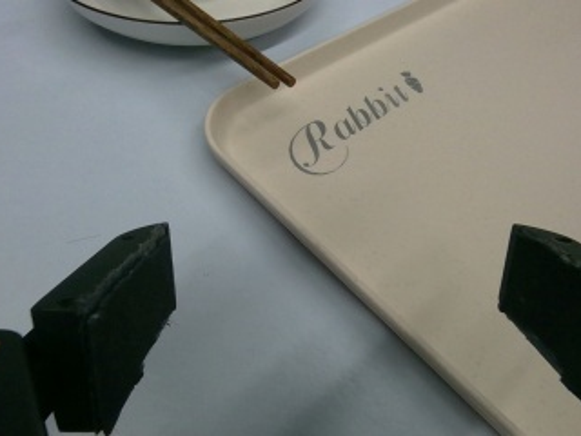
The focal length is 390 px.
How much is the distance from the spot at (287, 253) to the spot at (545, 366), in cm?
10.4cm

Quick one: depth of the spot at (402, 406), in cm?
13.0cm

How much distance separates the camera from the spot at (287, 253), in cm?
16.3cm

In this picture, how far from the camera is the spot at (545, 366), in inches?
5.4in

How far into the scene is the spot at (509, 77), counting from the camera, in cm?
23.6cm

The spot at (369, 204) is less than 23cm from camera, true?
yes

